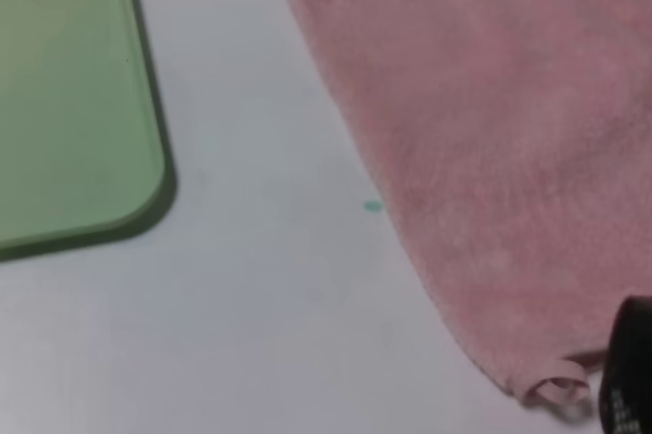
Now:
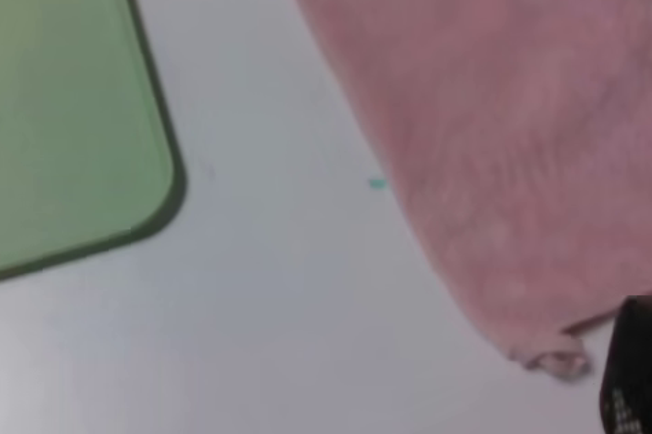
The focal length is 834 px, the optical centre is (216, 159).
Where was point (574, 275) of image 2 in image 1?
[576, 307]
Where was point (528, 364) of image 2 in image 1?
[526, 398]
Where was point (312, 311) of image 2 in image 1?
[298, 321]
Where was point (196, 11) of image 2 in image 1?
[202, 31]
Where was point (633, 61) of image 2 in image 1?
[637, 101]
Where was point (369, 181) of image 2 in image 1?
[364, 204]
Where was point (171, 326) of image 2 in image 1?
[146, 324]
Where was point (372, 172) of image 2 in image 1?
[368, 195]
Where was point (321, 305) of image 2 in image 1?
[307, 317]
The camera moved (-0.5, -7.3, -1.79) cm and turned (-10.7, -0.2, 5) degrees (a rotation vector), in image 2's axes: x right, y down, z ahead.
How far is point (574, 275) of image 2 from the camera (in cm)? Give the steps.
Match in image 1: (576, 307)
Lens distortion: small
With the camera's turn undone = (576, 307) rotated by (10.7, 0.2, -5) degrees = (580, 118)
Parallax in y = 118 - 275 = -157 px
Pixels from centre = 118 - 159 = -41 px
Depth = (focal length × move down - pixels from centre × move ahead) / parallax = (834 × (-7.3) - (-41) × (-1.79)) / (-157) = (-6088.2 - 73.39) / (-157) = -6161.59 / (-157) = 39.2 cm
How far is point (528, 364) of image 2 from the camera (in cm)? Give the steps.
Match in image 1: (526, 398)
Lens distortion: small
With the camera's turn undone = (526, 398) rotated by (10.7, 0.2, -5) degrees = (532, 210)
Parallax in y = 210 - 364 = -154 px
Pixels from centre = 210 - 159 = 51 px
Depth = (focal length × move down - pixels from centre × move ahead) / parallax = (834 × (-7.3) - 51 × (-1.79)) / (-154) = (-6088.2 - (-91.29)) / (-154) = -5996.91 / (-154) = 38.9 cm
